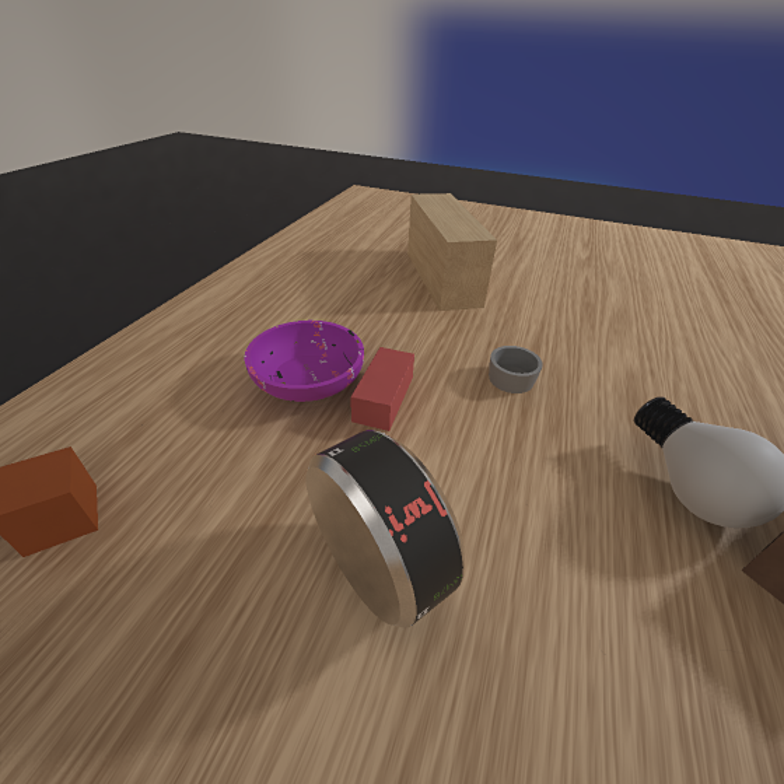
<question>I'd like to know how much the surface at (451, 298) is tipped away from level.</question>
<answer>90°</answer>
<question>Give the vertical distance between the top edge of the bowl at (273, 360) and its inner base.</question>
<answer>0.023 m</answer>
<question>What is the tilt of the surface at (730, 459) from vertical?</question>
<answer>54°</answer>
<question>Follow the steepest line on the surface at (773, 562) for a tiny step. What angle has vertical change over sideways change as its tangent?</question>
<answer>90°</answer>
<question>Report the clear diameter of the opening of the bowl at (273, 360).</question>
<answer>0.082 m</answer>
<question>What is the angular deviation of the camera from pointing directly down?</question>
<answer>50°</answer>
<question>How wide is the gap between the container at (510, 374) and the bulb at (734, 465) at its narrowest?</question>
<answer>0.074 m</answer>
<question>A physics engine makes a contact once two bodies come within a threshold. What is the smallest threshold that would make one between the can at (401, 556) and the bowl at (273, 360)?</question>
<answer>0.080 m</answer>
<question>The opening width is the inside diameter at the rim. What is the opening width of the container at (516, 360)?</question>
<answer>0.035 m</answer>
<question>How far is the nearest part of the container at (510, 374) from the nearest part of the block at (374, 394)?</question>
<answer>0.062 m</answer>
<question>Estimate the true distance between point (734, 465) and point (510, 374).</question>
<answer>0.147 m</answer>
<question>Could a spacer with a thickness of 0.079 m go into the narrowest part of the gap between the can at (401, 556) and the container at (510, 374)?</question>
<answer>yes</answer>
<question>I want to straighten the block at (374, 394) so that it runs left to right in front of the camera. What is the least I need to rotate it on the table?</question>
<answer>73°</answer>
